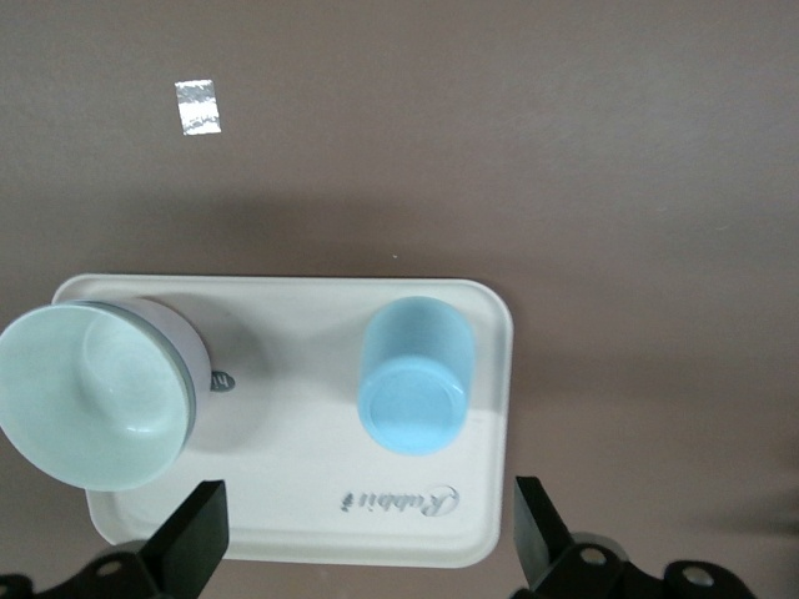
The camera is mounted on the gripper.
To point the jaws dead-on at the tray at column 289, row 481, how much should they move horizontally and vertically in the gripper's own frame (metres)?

Shift 0.075 metres left and 0.085 metres down.

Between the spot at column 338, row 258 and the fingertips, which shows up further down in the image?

The fingertips are further down in the image.

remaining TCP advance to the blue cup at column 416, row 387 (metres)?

0.078 metres more.

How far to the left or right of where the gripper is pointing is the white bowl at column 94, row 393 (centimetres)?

From here, 19.1 centimetres left.

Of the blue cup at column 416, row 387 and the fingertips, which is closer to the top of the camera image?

The blue cup at column 416, row 387 is nearer the top of the camera image than the fingertips.

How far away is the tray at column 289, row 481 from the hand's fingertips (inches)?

8.6 inches from the fingertips.

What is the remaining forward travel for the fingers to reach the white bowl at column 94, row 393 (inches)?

5.8 inches or so.

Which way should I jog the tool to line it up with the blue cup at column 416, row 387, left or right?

Should be right.

